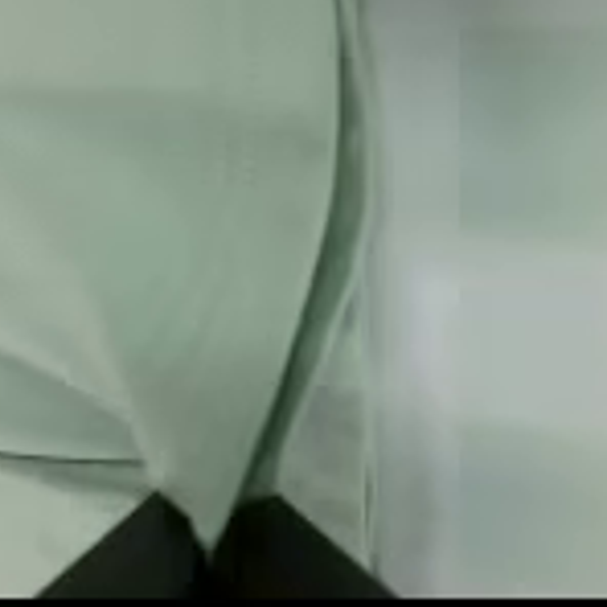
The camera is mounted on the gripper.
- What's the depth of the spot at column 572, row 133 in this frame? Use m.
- Roughly 0.178 m.
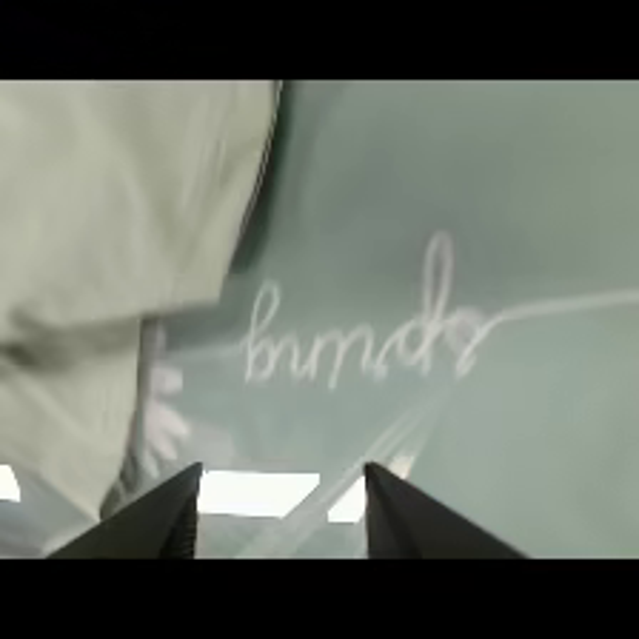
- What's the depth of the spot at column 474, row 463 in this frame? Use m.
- Roughly 0.223 m.
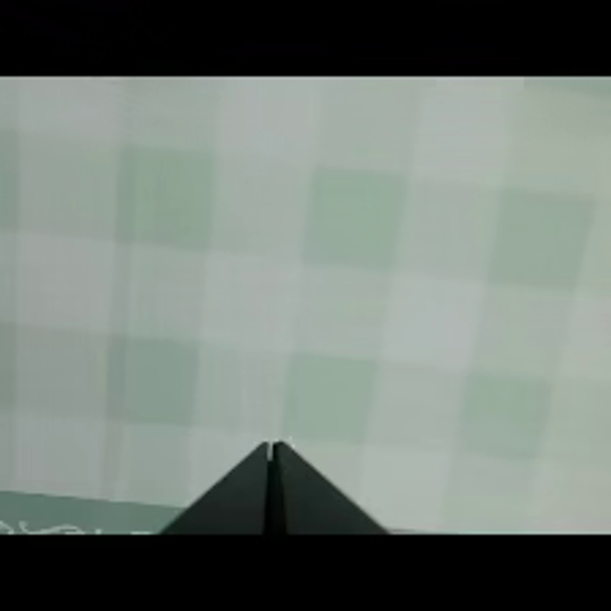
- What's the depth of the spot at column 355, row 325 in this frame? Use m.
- Roughly 0.288 m.
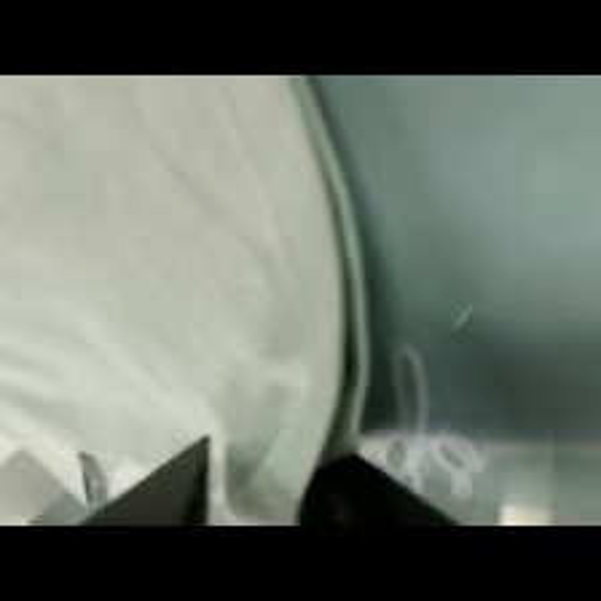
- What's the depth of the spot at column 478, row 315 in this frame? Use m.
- Roughly 0.126 m.
